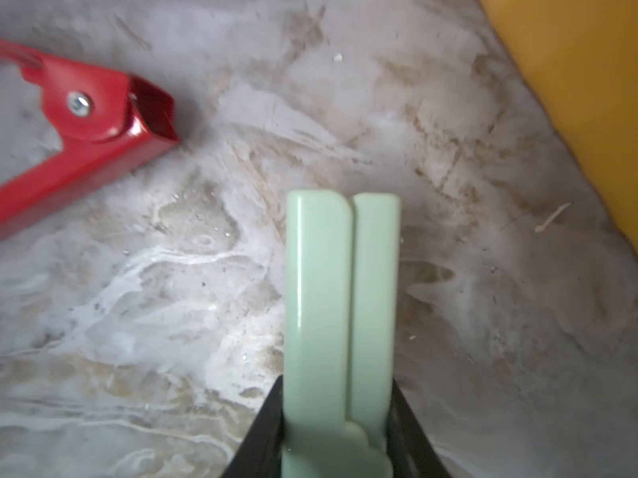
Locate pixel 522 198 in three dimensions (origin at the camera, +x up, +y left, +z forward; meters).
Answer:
(0.016, -0.087, 0.109)

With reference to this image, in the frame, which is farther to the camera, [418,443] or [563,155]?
[563,155]

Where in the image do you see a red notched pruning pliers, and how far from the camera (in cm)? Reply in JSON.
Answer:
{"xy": [78, 168], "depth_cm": 9.9}

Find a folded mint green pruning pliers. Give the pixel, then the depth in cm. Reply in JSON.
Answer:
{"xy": [339, 290], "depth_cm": 7.1}

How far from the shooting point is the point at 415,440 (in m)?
0.064

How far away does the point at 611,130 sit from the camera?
8.0 cm

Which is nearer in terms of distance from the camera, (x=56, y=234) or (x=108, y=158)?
(x=108, y=158)

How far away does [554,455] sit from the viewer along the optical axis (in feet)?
0.374

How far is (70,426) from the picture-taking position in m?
0.128

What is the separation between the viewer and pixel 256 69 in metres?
0.114

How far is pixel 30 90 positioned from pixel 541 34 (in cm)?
19.8

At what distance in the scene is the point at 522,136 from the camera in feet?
0.353

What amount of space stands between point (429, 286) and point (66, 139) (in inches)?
5.70

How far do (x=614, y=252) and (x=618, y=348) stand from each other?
4.0 cm

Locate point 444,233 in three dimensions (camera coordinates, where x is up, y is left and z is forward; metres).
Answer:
(0.002, -0.054, 0.112)

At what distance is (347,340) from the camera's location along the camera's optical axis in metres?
0.072

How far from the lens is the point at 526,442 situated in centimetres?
11.5

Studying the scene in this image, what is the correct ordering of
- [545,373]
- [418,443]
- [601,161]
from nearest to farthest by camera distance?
[418,443] < [601,161] < [545,373]

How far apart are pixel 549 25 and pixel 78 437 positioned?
9.33 inches
